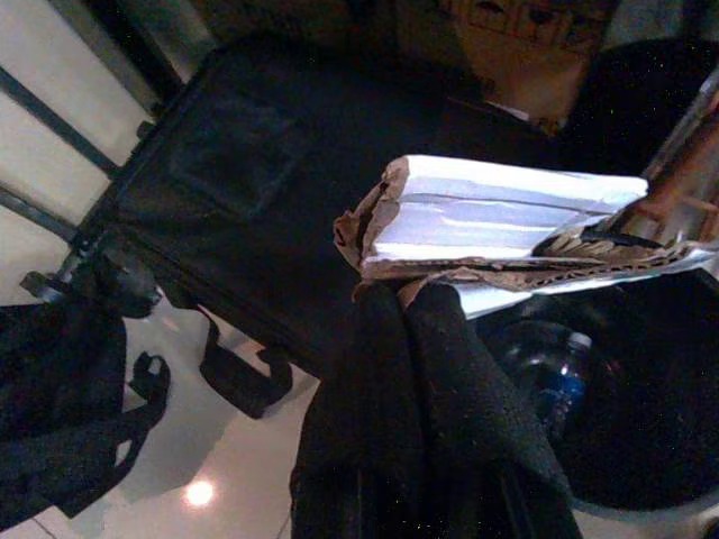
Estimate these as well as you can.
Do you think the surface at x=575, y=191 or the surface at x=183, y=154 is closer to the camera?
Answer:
The surface at x=575, y=191.
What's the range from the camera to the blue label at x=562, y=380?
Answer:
579 mm.
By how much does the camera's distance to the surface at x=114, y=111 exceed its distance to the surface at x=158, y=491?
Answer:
97 mm.
